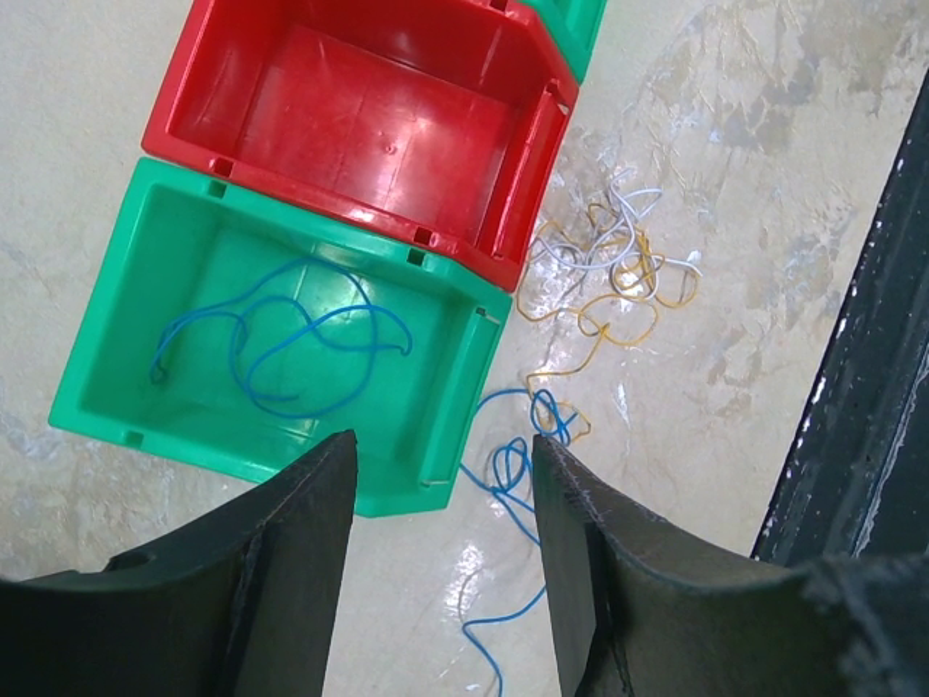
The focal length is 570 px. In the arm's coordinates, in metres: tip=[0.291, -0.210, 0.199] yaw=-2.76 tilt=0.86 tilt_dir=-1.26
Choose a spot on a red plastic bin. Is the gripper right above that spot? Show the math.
Red plastic bin: pixel (408, 119)
Where the gripper would land: (429, 402)
Offset right in the picture ≈ -0.013 m
Offset up in the picture ≈ 0.161 m
Picture right, in the arm's axes = (cos(yaw), sin(yaw)) = (cos(-2.76), sin(-2.76)) = (-0.928, -0.372)
Picture up, in the arm's axes = (-sin(yaw), cos(yaw)) = (0.372, -0.928)
Move = offset right · picture right + offset up · picture up = -0.013 · (-0.928, -0.372) + 0.161 · (0.372, -0.928) = (0.072, -0.145) m
Goal = tip + move = (0.291, -0.210) + (0.072, -0.145) = (0.363, -0.355) m
Distance to move = √(0.072² + (-0.145)²) = 0.162 m
Lined up (within 0.02 m)? 0.162 ≥ 0.02, so no
